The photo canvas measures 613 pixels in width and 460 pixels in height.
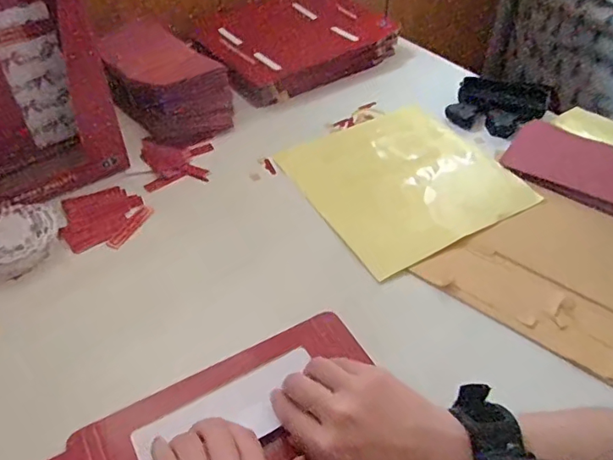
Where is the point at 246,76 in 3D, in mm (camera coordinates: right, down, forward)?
(-80, -207, 692)

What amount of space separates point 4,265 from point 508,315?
0.440 metres

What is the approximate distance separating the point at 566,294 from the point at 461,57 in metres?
1.185

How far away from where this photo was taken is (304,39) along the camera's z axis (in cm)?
82.1

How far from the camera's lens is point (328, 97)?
2.285 ft

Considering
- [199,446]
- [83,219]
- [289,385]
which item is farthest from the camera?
[83,219]

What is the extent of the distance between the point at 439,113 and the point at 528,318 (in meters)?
0.321

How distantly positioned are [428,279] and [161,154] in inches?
13.35

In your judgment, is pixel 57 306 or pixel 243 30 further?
pixel 243 30

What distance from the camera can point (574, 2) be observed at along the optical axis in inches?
50.28

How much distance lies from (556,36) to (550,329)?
1.177 m

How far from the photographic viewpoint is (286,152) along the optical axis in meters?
0.606

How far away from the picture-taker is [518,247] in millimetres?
489

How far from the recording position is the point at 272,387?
394 millimetres

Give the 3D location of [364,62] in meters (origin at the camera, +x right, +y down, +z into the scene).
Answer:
(0.090, -0.257, 0.785)

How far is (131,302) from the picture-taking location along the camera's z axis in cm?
46.2

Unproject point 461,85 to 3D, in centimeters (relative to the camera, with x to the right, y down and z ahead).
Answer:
(20.7, -19.2, 68.1)

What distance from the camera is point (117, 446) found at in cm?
36.4

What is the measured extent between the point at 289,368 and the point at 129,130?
1.221 ft

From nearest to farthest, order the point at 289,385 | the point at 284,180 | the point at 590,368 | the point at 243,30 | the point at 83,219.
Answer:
the point at 289,385
the point at 590,368
the point at 83,219
the point at 284,180
the point at 243,30

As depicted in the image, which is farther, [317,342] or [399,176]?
[399,176]

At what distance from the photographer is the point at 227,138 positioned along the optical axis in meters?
0.629
